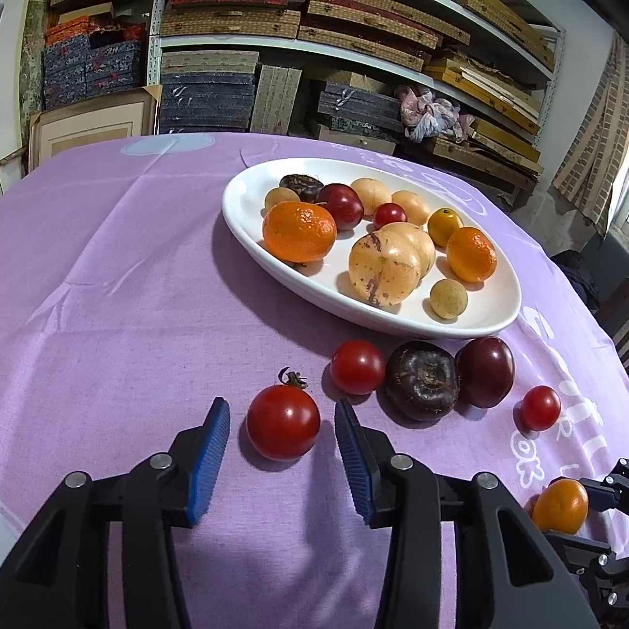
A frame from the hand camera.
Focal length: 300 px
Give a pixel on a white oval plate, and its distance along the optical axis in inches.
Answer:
[380, 312], 5.3 inches
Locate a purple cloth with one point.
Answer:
[89, 290]
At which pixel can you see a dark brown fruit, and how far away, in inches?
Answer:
[422, 380], 5.3 inches
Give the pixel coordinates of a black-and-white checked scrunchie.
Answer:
There isn't a black-and-white checked scrunchie in this view.
